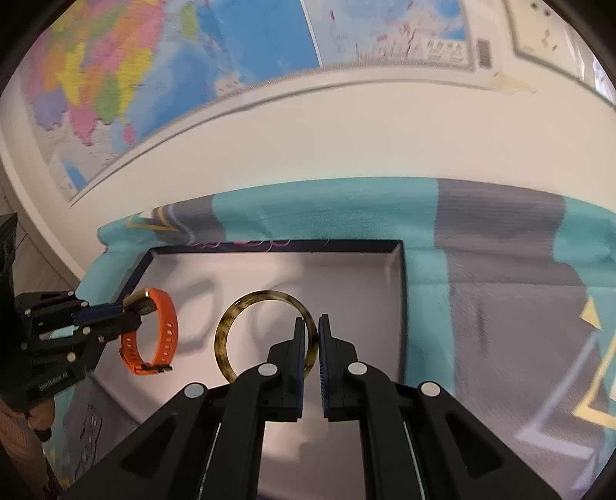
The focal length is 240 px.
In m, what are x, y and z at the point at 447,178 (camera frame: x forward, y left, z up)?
(0.191, -0.135, 0.086)

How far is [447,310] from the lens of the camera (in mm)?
152

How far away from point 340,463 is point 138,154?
0.418 metres

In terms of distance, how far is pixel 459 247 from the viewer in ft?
0.649

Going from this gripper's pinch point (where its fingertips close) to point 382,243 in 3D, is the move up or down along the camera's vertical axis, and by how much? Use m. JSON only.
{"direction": "up", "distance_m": 0.054}

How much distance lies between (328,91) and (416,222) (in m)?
0.150

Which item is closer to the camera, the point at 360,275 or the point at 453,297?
the point at 453,297

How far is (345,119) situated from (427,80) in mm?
84

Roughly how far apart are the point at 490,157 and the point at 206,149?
0.305 m

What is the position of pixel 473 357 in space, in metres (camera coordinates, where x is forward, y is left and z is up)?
(0.124, -0.112, -0.063)

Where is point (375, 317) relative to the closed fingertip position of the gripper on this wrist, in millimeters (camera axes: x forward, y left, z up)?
(36, -47, -1)

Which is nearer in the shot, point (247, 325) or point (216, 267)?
point (247, 325)

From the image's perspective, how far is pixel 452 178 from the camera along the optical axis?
189mm

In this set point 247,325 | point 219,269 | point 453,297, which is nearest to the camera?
point 453,297

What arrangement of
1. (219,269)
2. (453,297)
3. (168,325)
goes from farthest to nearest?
(219,269), (453,297), (168,325)

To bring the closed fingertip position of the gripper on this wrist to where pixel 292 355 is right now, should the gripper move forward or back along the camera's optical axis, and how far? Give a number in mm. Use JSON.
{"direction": "back", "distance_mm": 45}

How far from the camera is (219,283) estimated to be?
8.82 inches

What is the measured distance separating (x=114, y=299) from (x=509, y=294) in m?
0.473

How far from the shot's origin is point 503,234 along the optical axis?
18.8cm

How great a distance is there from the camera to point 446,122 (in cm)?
15.4

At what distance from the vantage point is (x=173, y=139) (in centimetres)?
22.7

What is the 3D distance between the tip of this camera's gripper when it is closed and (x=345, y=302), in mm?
58

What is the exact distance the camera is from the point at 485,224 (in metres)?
0.190

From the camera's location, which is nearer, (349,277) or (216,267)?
(349,277)

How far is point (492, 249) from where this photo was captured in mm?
184

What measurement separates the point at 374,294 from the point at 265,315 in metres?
0.089

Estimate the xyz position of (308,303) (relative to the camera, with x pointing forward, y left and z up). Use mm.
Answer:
(187, 1, -30)
